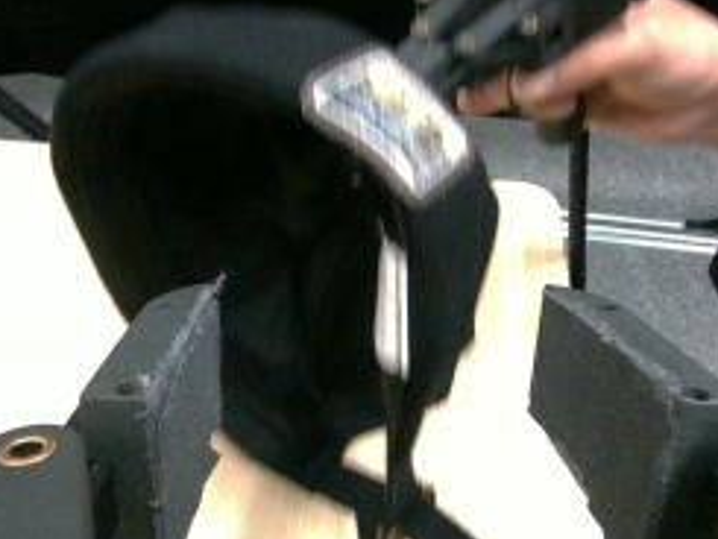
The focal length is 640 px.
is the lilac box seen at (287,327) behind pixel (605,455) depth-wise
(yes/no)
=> Not in frame
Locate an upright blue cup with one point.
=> Not in frame
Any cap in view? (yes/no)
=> Yes
